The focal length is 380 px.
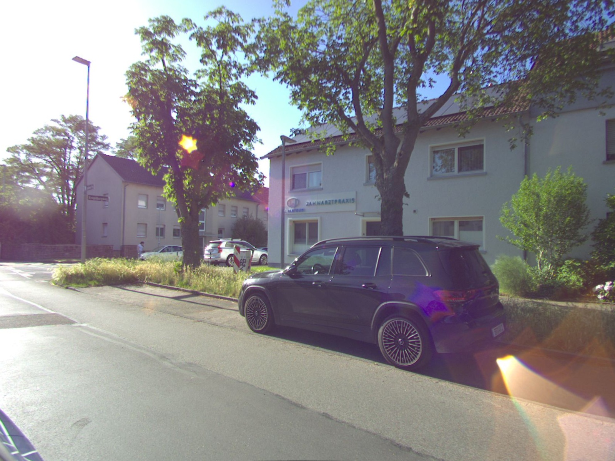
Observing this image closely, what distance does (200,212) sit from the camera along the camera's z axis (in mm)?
14161

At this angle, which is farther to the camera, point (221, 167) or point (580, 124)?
point (580, 124)

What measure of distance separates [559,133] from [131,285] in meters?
15.7

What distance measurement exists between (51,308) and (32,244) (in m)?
30.3

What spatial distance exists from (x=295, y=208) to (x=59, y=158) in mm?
41532

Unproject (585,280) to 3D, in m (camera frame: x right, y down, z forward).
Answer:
(7.65, 1.33, 10.65)

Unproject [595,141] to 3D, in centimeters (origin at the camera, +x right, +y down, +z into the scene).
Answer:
(941, -282, 1267)

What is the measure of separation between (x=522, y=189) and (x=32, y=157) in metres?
50.3

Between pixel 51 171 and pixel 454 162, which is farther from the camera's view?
pixel 51 171

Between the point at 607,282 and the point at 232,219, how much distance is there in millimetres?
39637

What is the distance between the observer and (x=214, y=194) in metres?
14.4

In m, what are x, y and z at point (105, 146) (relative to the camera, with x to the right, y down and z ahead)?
(-25.16, -10.17, 47.40)

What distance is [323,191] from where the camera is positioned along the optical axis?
1913 cm

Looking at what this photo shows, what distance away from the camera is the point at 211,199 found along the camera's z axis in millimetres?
14314

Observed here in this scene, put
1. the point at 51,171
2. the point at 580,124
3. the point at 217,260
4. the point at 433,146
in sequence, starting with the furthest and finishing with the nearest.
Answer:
the point at 51,171 > the point at 217,260 > the point at 433,146 > the point at 580,124

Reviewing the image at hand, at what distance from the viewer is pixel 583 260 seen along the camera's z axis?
1095 centimetres

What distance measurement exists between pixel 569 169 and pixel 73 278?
17444 mm

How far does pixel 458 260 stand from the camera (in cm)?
480

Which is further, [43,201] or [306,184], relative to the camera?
[43,201]

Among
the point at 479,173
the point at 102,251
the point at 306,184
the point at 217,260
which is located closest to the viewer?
the point at 479,173

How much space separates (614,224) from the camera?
10.6m

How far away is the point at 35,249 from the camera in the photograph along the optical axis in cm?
2918

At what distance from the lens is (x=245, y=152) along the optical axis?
1425cm
